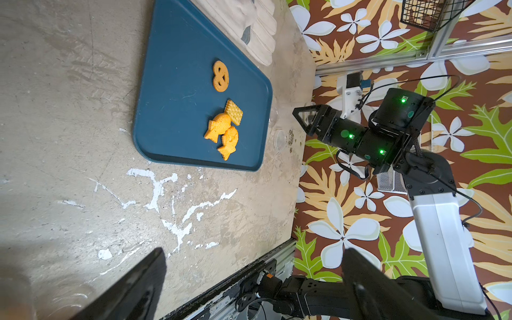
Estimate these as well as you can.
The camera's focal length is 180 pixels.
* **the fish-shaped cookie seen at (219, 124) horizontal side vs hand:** left
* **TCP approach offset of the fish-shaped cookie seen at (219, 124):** 253 mm
